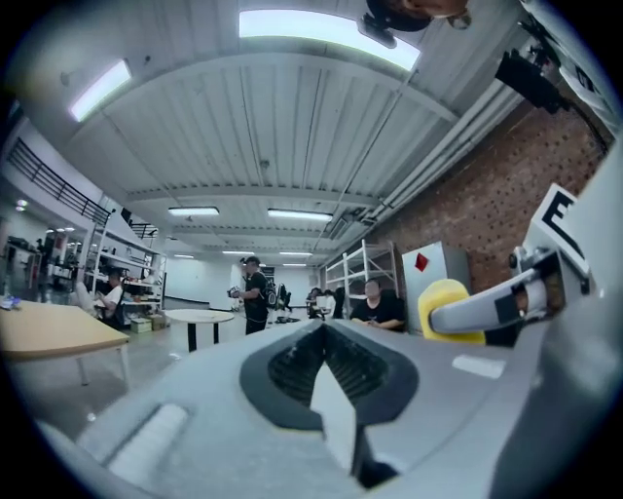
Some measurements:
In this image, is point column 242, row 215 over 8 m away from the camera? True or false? False.
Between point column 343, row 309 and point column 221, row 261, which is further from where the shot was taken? Point column 221, row 261.
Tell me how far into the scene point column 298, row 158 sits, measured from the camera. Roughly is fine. 1.7 m.
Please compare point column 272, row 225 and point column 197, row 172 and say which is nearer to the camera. Point column 197, row 172.
